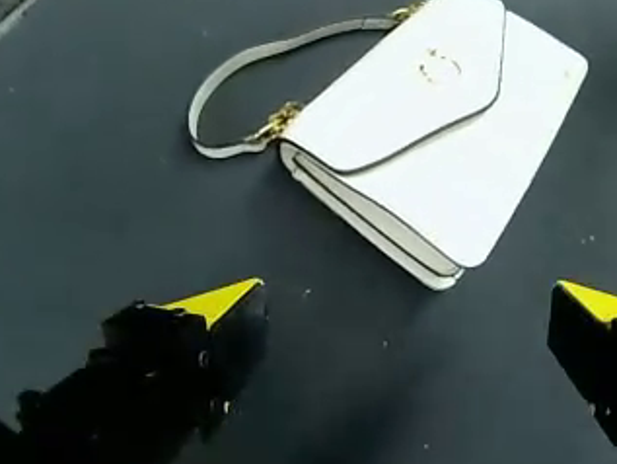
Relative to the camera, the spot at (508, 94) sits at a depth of 23.3 cm.
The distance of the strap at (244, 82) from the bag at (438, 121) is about 15.2 cm.
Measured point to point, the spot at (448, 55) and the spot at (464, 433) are 24.9 cm apart.
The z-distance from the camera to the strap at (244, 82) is 29.6 cm.
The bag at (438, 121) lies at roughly 22.6 cm from the camera.
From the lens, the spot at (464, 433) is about 22.7 cm away.
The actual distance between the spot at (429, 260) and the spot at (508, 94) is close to 12.1 cm.
